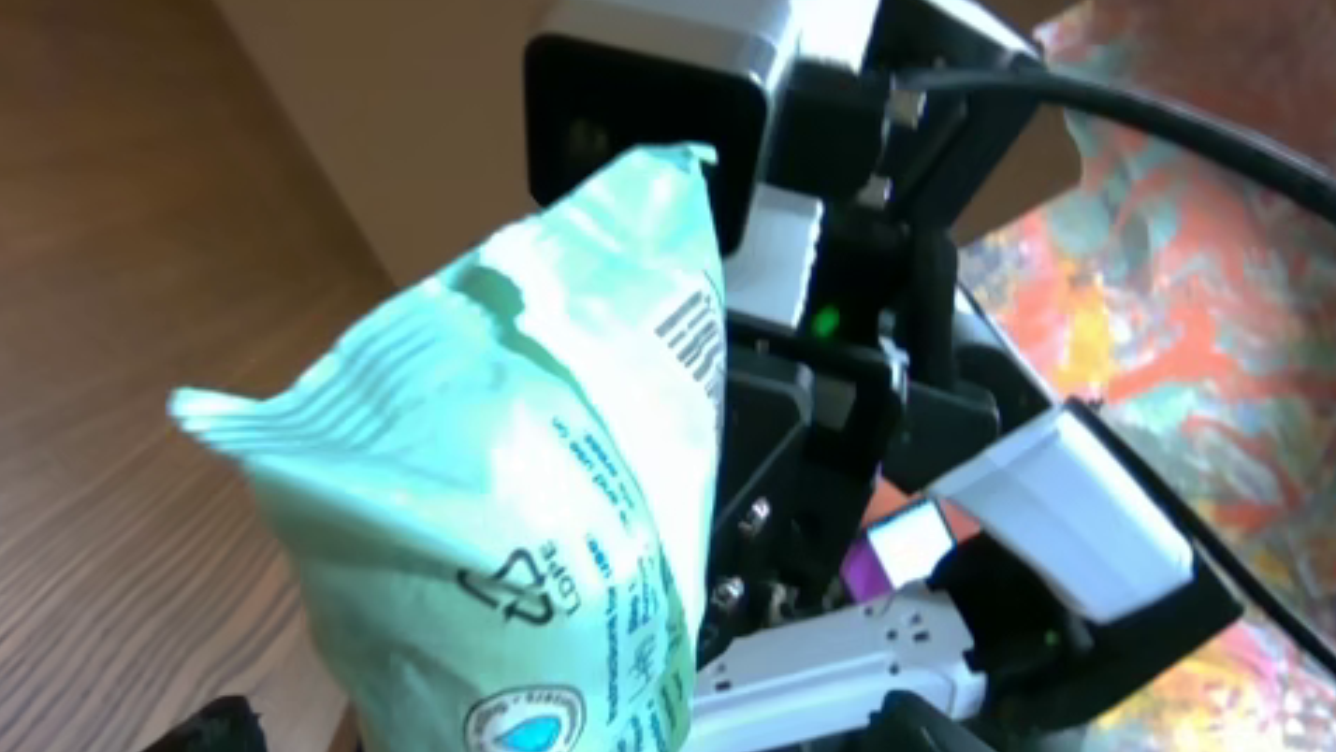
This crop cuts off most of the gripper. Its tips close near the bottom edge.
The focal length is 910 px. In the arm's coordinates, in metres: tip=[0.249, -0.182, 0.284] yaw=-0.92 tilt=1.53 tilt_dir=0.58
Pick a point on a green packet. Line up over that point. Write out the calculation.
Green packet: pixel (478, 458)
Spot straight below the gripper: (562, 740)
Error right in the image ≈ -0.031 m
Error up in the image ≈ 0.004 m
Image right, in the arm's axes = (cos(yaw), sin(yaw)) = (cos(-0.92), sin(-0.92)) = (0.606, -0.796)
Image up, in the arm's axes = (-sin(yaw), cos(yaw)) = (0.796, 0.606)
Move = error right × image right + error up × image up = -0.031 × (0.606, -0.796) + 0.004 × (0.796, 0.606) = (-0.016, 0.027) m
Goal = tip + move = (0.249, -0.182) + (-0.016, 0.027) = (0.233, -0.155) m
Distance to move = √((-0.016)² + 0.027²) = 0.031 m
Lined up already (within 0.02 m)? 0.031 ≥ 0.02, so no
